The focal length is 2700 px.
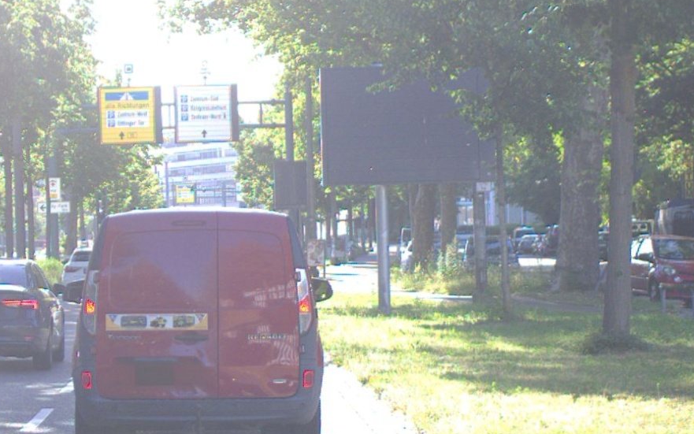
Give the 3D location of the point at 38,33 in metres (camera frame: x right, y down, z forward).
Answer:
(-5.88, -3.49, 51.43)

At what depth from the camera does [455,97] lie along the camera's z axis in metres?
48.5

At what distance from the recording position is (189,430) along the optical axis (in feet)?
58.9

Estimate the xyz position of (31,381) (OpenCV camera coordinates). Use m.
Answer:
(-3.58, 1.85, 30.44)

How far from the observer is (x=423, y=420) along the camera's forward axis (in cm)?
2296

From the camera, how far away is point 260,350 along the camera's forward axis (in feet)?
59.1

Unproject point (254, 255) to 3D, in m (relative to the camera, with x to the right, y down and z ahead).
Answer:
(-0.62, 0.25, 18.04)

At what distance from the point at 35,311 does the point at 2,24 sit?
1954 cm

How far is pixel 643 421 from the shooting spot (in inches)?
829

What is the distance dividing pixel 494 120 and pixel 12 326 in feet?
43.5

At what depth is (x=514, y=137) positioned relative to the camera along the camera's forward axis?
42.8 metres

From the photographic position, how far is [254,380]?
1800cm

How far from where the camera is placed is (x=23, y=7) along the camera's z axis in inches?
2016

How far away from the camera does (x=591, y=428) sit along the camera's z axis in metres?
20.1
